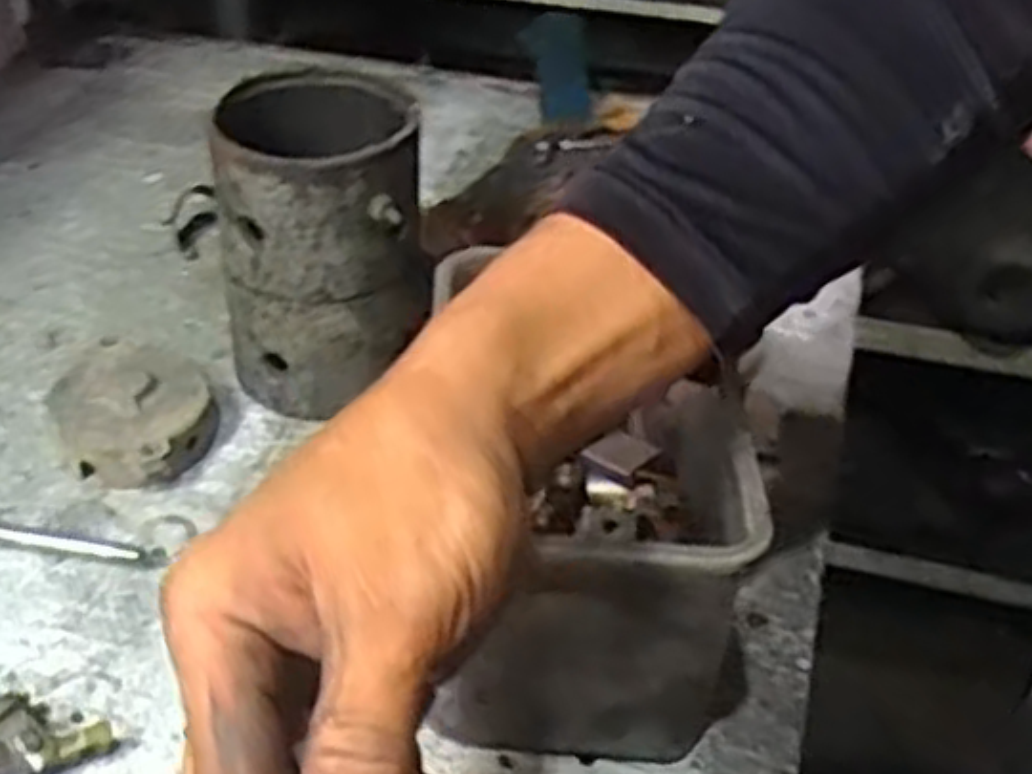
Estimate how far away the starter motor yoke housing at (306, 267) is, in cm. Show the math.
Edges: (304, 68), (328, 420)
Physical span ≈ 15.8 cm
Span in the image = √((328 - 304)² + (420 - 68)²) = 353 px
Focal length ≈ 1230 px
Distance = focal length · physical span / span in the image = 1230 · 15.8 / 353 = 55.1 cm
